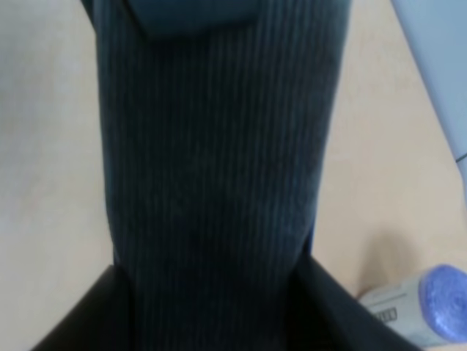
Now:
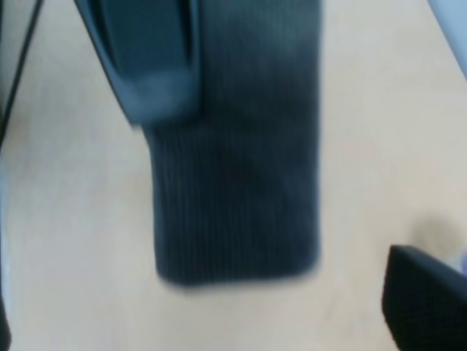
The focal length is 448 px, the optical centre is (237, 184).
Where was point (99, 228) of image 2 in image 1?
[25, 234]
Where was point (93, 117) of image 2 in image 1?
[25, 108]
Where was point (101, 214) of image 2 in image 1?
[28, 219]
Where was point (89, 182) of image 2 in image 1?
[16, 182]
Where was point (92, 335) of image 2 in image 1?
out of view
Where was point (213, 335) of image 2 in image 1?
out of view
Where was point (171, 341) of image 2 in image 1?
out of view
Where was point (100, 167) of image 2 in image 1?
[30, 165]
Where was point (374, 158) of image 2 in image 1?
[330, 167]
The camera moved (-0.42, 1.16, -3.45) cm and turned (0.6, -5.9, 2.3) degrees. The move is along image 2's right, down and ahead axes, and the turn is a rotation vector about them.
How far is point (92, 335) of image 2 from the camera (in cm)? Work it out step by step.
In image 1: out of view, so can't triangulate
Depth ≈ 39.7 cm
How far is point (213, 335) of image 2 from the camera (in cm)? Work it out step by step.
In image 1: out of view, so can't triangulate
Depth ≈ 41.8 cm
